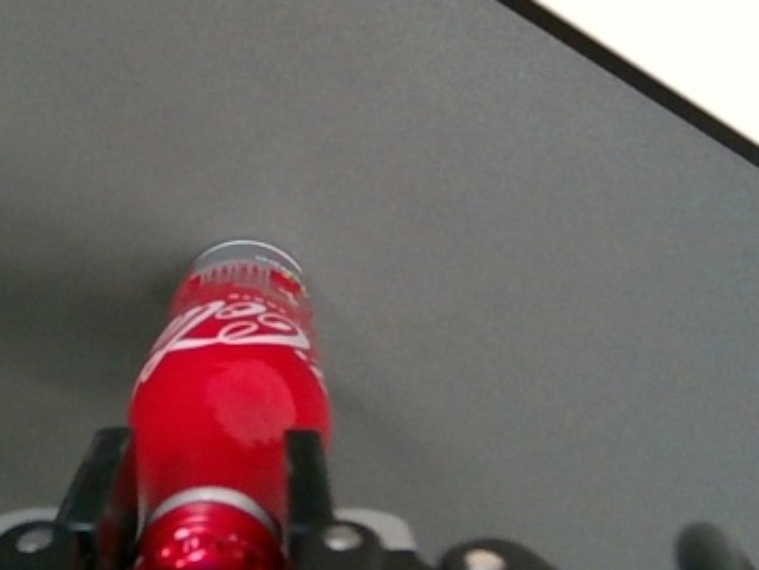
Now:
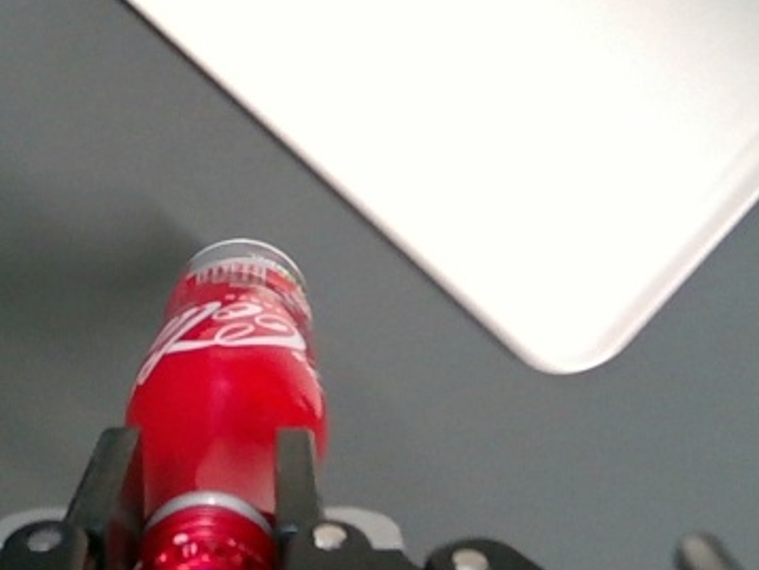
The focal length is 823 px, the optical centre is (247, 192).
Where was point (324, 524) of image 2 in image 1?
on the gripper
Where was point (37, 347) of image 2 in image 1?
[131, 263]
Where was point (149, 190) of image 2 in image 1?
[243, 19]
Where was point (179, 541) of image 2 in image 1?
moved
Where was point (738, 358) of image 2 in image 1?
out of view
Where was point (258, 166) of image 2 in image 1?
out of view
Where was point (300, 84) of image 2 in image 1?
out of view
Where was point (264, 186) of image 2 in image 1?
out of view
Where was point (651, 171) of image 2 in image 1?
out of view
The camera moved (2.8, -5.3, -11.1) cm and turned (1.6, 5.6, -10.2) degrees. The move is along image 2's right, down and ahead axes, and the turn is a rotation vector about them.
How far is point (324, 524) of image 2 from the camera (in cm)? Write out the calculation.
In image 1: it moves with the camera, so can't triangulate
Estimated depth ≈ 11.3 cm
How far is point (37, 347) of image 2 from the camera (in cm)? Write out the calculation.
In image 1: (131, 263)
Lens distortion: small
With the camera's turn undone = (131, 263) rotated by (-1.6, -5.6, 10.2) degrees = (34, 258)
Disparity in y = 258 - 347 = -89 px
Pixels from centre = 258 - 192 = 66 px
Depth = (focal length × move down - pixels from centre × move ahead) / disparity = (823 × (-5.3) - 66 × (-11.1)) / (-89) = (-4361.9 - (-732.6)) / (-89) = -3629.3 / (-89) = 40.8 cm
